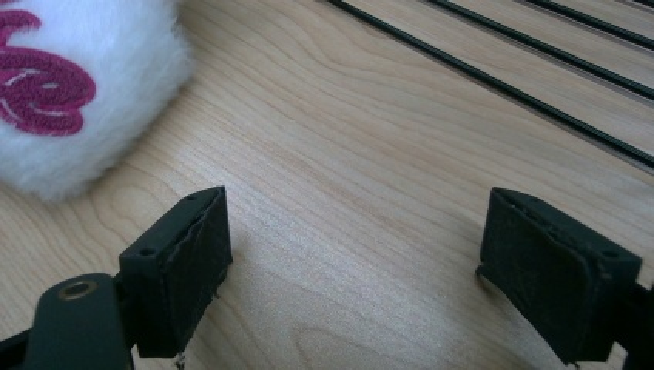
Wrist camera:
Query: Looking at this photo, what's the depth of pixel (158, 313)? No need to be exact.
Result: About 6 cm from the camera.
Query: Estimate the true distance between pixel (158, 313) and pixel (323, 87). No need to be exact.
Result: Estimated: 10 cm.
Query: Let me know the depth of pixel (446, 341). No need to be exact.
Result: 9 cm or so.
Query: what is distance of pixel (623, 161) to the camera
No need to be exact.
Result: Roughly 12 cm.
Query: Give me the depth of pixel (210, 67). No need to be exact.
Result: Approximately 14 cm.
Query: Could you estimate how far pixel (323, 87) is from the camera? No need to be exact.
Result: Depth: 14 cm.
